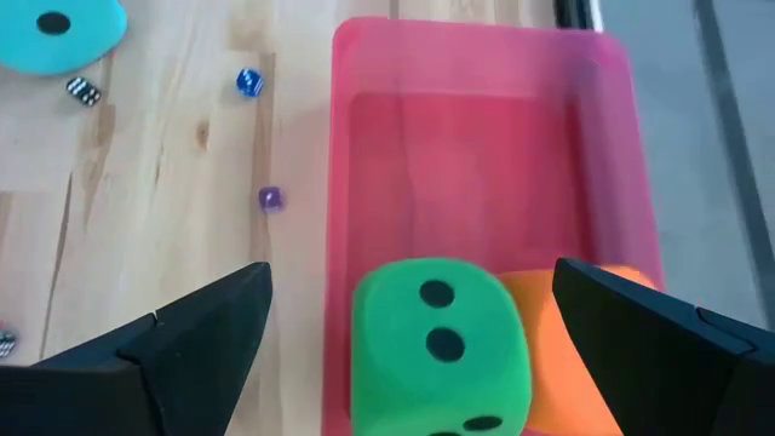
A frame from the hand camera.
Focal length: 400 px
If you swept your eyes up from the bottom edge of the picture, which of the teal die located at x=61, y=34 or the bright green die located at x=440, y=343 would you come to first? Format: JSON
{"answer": "the bright green die"}
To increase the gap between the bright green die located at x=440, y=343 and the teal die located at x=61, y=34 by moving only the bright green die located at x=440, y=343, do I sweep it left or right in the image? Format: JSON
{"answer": "right"}
